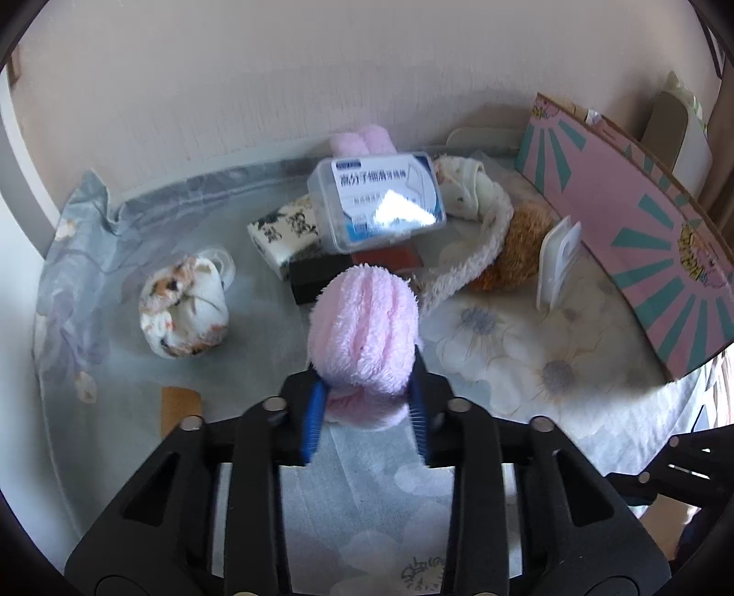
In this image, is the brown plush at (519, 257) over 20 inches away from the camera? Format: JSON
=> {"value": false}
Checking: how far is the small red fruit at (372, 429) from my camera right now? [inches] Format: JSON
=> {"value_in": null}
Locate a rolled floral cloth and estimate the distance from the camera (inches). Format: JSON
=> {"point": [184, 312], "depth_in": 5.7}
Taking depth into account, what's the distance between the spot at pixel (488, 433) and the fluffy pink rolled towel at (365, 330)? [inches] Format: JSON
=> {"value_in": 2.0}
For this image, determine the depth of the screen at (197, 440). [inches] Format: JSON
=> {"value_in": null}
